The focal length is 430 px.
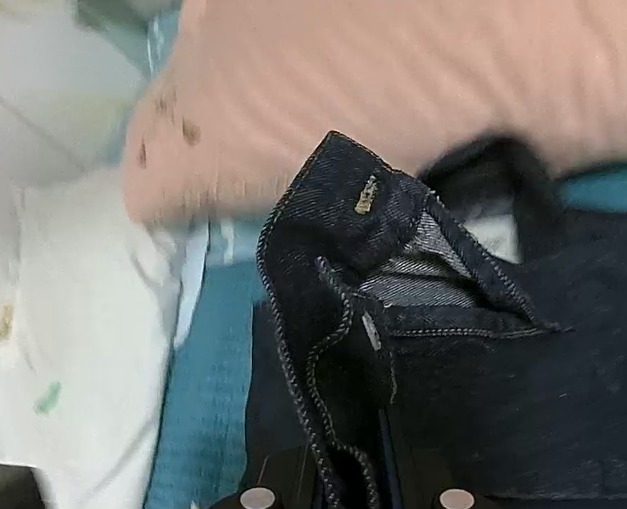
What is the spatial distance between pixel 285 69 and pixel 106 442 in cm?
42.6

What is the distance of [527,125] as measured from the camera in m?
0.318

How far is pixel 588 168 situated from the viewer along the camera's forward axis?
1.047 ft

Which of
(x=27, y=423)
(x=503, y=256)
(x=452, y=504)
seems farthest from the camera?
(x=27, y=423)

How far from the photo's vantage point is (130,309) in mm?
486

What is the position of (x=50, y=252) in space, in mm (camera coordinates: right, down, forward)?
(-403, -16, 577)

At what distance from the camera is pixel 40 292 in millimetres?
559

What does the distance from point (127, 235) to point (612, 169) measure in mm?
543

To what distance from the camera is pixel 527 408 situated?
0.240 meters

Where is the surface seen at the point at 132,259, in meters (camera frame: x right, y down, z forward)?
(-0.228, 0.001, 0.512)

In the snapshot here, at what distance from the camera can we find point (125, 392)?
1.431ft

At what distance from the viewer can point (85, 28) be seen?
835mm

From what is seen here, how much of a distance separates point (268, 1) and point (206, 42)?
8.5cm

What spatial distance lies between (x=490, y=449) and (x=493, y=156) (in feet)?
0.771

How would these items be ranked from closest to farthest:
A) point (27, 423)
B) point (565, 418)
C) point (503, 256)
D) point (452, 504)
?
point (452, 504)
point (565, 418)
point (503, 256)
point (27, 423)

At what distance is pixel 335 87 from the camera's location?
1.225 feet

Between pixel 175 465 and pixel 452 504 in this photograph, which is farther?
pixel 175 465

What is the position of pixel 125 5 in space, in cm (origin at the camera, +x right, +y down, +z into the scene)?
(-49.7, -66.1, 92.0)

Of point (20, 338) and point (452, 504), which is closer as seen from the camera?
point (452, 504)

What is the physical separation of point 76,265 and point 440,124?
0.485 metres

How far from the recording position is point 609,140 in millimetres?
290

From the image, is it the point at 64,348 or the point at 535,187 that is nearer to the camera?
the point at 535,187

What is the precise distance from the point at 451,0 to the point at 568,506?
0.381 metres
